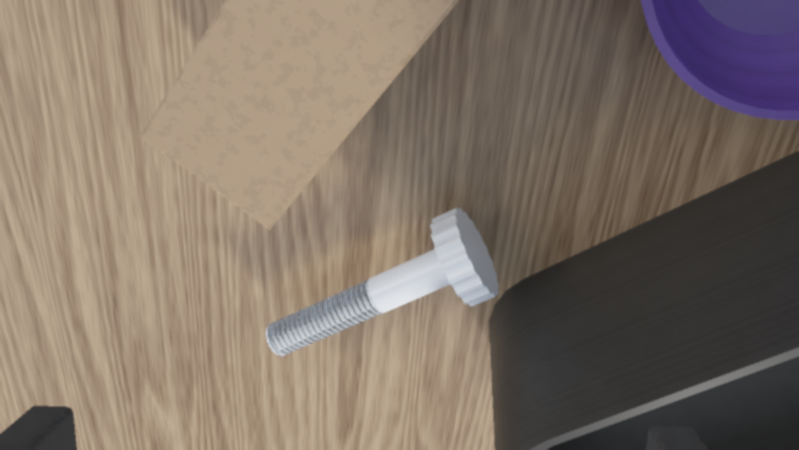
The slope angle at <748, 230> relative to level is 90 deg.
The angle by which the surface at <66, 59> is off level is 0 deg.
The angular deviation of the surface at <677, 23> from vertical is 37 deg.
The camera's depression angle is 62 deg.
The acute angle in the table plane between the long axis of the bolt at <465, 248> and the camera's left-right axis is 30 deg.
